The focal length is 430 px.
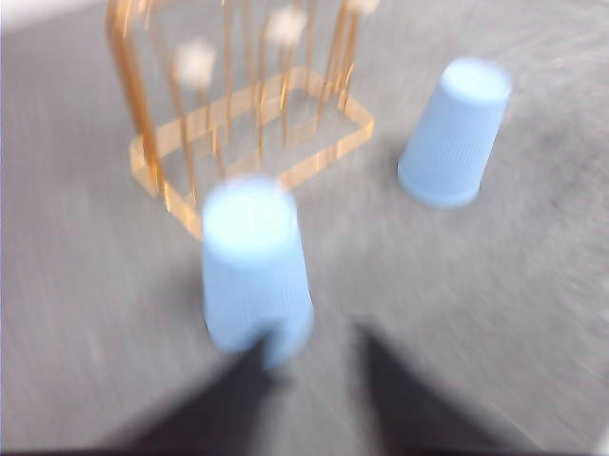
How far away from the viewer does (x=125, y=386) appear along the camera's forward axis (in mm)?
306

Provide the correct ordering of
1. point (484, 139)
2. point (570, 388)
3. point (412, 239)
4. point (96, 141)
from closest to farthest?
point (570, 388), point (484, 139), point (412, 239), point (96, 141)

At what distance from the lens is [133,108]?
334 mm

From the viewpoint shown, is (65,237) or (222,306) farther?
(65,237)

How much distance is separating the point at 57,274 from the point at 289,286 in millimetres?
213

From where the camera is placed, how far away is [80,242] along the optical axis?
38.2 centimetres

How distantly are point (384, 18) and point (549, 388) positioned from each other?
0.56 meters

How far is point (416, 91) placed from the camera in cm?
54.5

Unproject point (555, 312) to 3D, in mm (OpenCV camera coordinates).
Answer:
(198, 70, 361)

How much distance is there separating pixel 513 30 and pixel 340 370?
591 millimetres

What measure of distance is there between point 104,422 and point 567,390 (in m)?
0.33

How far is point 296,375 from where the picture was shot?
1.041 feet

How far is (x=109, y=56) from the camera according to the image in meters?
0.57

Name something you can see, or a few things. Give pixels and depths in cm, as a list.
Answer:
- rack (249, 128): 48.4 cm

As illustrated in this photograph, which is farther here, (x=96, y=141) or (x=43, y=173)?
(x=96, y=141)

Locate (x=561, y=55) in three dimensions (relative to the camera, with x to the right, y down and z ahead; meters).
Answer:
(0.348, -0.245, 0.617)

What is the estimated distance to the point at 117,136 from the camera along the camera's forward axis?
1.547 feet

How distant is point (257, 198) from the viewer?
26.6 centimetres
